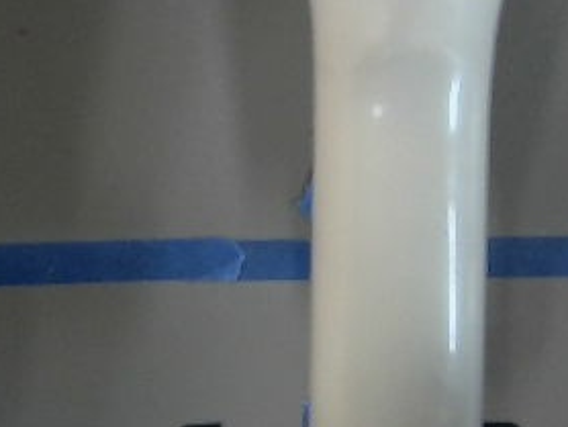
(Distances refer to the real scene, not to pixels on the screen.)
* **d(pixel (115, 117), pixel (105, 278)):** 0.036 meters
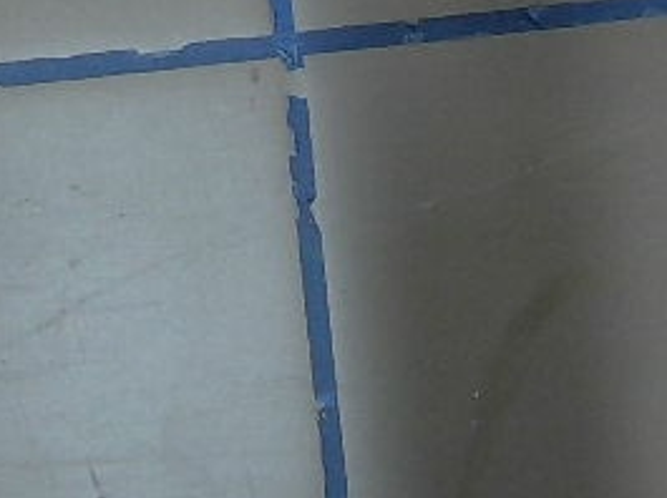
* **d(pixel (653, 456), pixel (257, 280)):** 0.190 meters
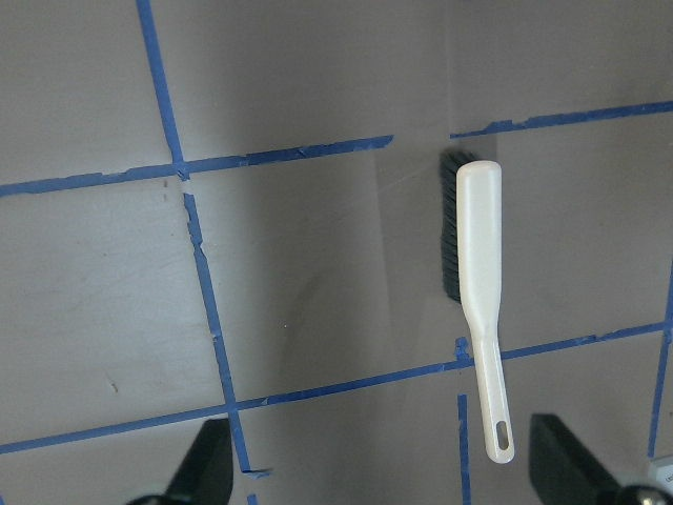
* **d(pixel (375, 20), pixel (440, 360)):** 0.331 meters
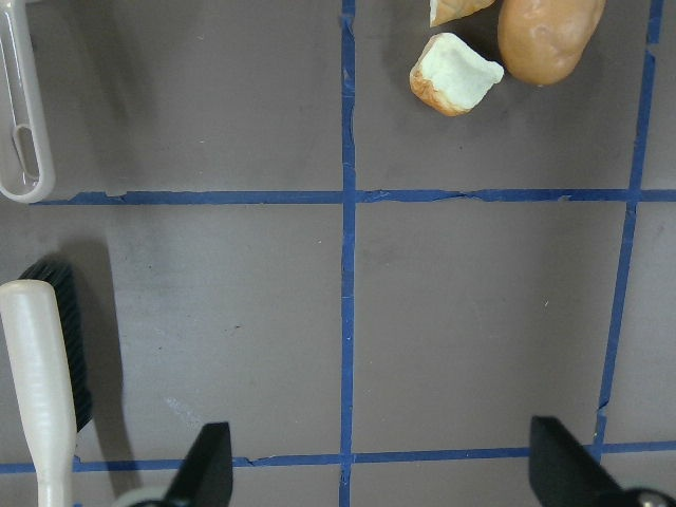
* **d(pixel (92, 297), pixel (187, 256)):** 0.086 meters
